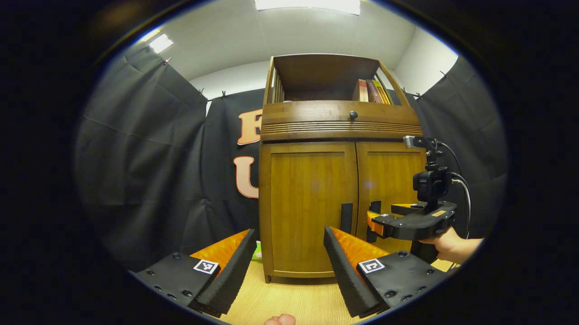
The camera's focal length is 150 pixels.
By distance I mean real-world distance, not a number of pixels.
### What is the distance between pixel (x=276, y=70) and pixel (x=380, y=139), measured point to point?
712 millimetres

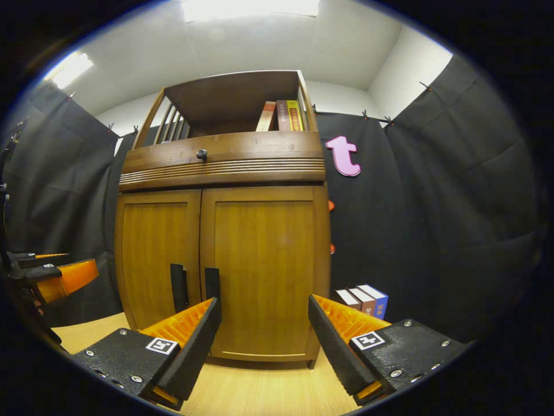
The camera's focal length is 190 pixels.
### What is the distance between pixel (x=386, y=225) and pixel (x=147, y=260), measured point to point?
1060 millimetres

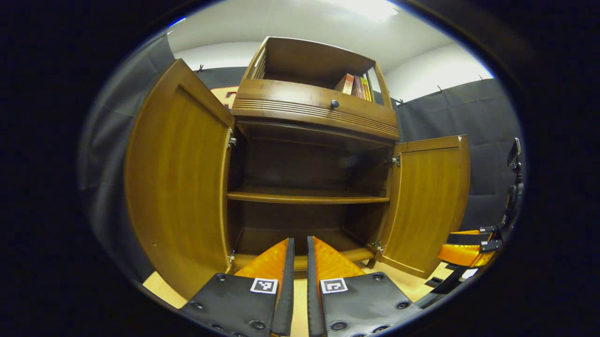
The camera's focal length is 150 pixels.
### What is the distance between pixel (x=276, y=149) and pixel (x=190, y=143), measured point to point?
532 millimetres

